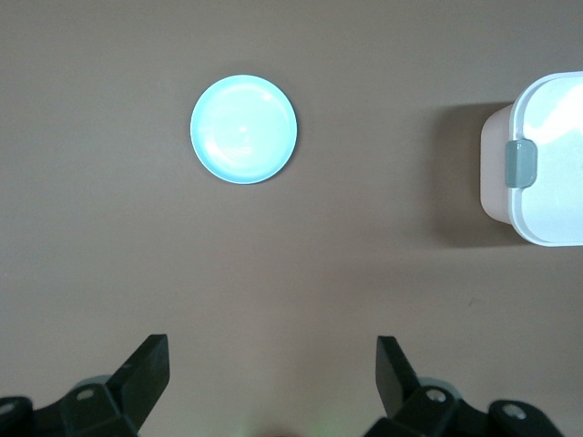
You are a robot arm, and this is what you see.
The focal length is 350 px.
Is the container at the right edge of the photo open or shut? It is shut.
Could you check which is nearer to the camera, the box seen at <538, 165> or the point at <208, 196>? The box seen at <538, 165>
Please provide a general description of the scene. A round, light blue dish rests on a plain greyish-brown surface, and a pale container with a lid and a grey-blue clasp is partly visible at the right edge. Two black gripper fingers extend into view from the bottom of the photo.
